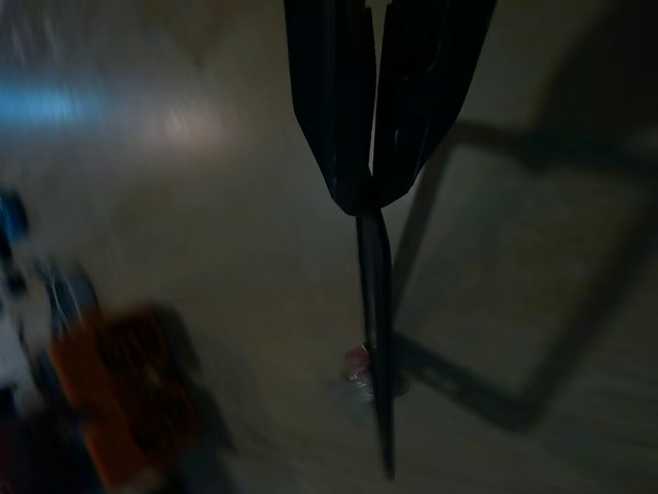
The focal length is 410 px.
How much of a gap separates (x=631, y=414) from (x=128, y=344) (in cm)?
34.5

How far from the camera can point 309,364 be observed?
23.7 centimetres

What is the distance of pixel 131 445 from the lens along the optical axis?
12.83 inches

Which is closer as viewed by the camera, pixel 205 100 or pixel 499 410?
pixel 499 410

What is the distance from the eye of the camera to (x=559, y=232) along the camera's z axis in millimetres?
125

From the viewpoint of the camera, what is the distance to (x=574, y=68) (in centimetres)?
10.9

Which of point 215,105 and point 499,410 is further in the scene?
point 215,105

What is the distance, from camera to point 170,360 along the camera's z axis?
1.197 feet

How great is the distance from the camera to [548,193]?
0.405ft

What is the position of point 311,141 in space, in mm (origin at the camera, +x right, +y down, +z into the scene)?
(-4, -22, 79)

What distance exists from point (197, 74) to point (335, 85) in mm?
189

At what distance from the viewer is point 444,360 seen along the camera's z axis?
170 mm

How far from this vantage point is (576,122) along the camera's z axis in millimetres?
112

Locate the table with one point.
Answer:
(207, 205)

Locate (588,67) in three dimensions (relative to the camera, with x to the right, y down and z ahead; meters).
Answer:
(0.069, -0.049, 0.107)

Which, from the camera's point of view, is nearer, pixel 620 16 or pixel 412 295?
pixel 620 16

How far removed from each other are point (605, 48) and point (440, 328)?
0.108 meters

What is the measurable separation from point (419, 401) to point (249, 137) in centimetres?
15.5
